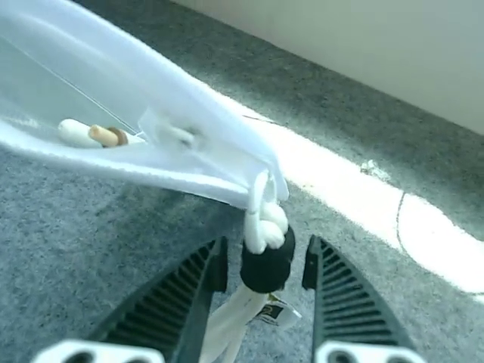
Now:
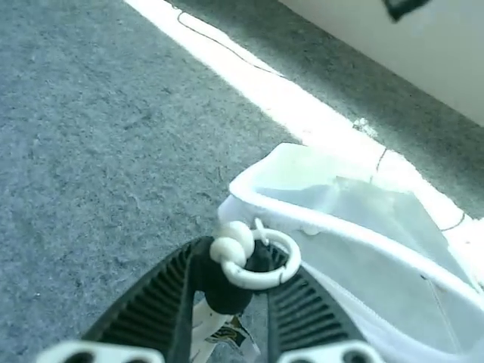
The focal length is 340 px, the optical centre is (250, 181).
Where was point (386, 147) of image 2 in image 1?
[403, 191]
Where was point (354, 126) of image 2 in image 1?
[362, 170]
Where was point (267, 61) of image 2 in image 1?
[253, 107]
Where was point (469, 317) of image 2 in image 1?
out of view
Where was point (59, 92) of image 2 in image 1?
[19, 182]
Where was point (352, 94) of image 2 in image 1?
[353, 132]
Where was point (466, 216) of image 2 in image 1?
out of view
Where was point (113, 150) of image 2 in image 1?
[81, 245]
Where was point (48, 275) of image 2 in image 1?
out of view
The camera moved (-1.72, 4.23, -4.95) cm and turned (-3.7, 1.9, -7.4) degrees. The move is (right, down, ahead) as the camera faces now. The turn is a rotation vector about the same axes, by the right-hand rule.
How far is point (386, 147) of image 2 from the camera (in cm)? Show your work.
Match in image 1: (403, 191)
Lens distortion: small
Without the rotation = (403, 191) rotated by (3.7, -1.9, 7.4) degrees = (388, 188)
Parallax in y = 188 − 147 = 41 px
Pixels from centre = 188 − 181 = 7 px
Depth = (focal length × move down − pixels from centre × move ahead) ÷ parallax = (340 × 4.23 − 7 × (-4.95)) ÷ 41 = (1438.2 − (-34.65)) ÷ 41 = 1472.85 ÷ 41 = 35.9 cm
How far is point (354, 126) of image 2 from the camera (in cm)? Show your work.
Match in image 1: (362, 170)
Lens distortion: small
Without the rotation = (362, 170) rotated by (3.7, -1.9, 7.4) degrees = (352, 162)
Parallax in y = 162 − 126 = 36 px
Pixels from centre = 162 − 181 = -19 px
Depth = (focal length × move down − pixels from centre × move ahead) ÷ parallax = (340 × 4.23 − (-19) × (-4.95)) ÷ 36 = (1438.2 − 94.05) ÷ 36 = 1344.15 ÷ 36 = 37.3 cm
